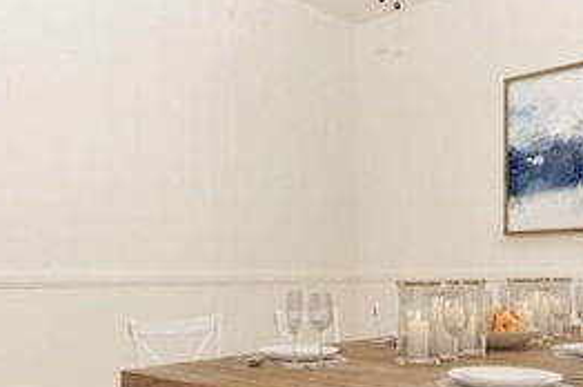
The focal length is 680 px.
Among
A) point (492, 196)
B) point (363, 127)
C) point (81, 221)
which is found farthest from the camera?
point (363, 127)

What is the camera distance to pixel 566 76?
3225 mm

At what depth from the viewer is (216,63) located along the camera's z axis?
351 centimetres

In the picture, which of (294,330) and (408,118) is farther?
(408,118)

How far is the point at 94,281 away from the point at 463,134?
2.02 meters

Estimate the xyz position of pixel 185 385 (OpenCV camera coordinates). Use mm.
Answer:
(-234, 437, 1528)

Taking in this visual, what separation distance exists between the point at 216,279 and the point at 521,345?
5.64ft

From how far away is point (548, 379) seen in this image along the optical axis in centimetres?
130

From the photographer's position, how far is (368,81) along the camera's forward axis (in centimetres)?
420

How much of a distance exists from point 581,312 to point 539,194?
98 centimetres

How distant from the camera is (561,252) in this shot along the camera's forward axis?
10.4ft

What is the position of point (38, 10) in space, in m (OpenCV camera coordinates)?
(-0.97, -0.70, 2.88)

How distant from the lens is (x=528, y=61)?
134 inches

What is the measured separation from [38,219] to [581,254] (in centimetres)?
240

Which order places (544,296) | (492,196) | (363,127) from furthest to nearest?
(363,127)
(492,196)
(544,296)

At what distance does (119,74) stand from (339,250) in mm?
1634

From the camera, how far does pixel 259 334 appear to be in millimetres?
3530

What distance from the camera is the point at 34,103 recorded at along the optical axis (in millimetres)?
2832

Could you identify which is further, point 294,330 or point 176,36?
point 176,36

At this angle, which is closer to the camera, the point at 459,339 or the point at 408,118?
the point at 459,339

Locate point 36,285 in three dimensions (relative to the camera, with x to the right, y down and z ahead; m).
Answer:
(-0.98, 0.37, 2.75)

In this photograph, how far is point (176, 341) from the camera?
10.1ft

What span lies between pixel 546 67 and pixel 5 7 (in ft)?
7.81
